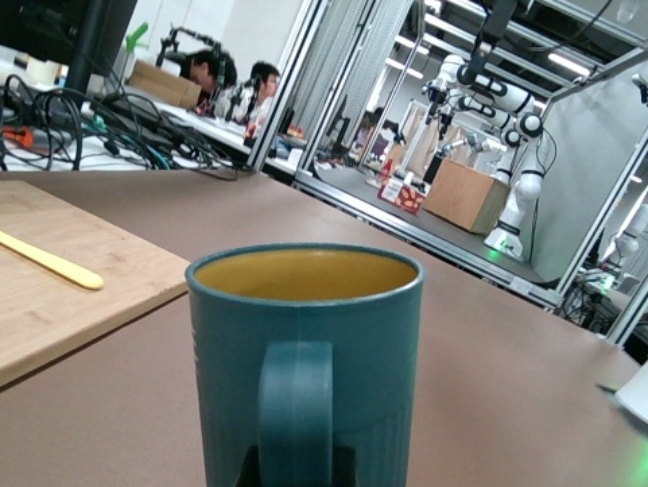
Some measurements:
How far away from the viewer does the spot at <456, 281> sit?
131.2 centimeters.
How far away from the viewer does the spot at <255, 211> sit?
106.3 centimeters.
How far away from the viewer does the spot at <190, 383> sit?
38.5 centimeters.
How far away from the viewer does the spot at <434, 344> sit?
73.7 centimeters.
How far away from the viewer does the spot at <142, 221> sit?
69.3 centimeters.
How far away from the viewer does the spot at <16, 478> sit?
24.5 centimeters.
